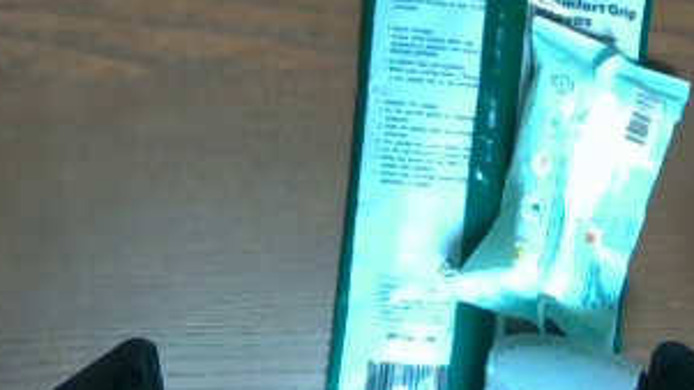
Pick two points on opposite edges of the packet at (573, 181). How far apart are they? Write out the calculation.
Physical span ≈ 12.7 cm
Endpoints: (531, 320), (615, 49)
Apparent span = √((615 - 531)² + (320 - 49)²) = 284 px
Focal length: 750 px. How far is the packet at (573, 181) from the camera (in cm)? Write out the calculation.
Distance from the camera = focal length × physical span / apparent span = 750 × 12.7 / 284 = 33.5 cm
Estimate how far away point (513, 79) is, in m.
0.345
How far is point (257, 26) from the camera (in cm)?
34.6
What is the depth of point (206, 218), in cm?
34.1
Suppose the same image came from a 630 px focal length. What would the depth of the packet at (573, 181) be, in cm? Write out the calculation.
Distance from the camera = focal length × physical span / apparent span = 630 × 12.7 / 284 = 28.2 cm
